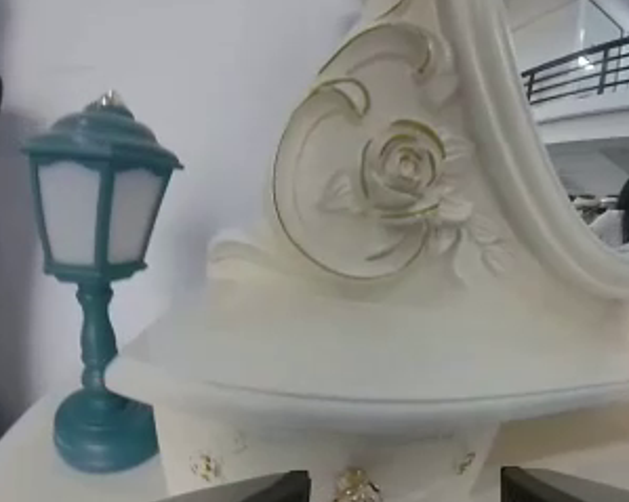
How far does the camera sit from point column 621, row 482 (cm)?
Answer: It's 13 cm away.
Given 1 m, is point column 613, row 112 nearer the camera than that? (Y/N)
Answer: N
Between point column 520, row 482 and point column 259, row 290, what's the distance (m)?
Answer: It's about 0.19 m.
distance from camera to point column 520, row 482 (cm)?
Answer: Approximately 6 cm.
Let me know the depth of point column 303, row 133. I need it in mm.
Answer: Estimated at 208 mm.
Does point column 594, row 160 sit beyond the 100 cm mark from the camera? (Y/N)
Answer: Y
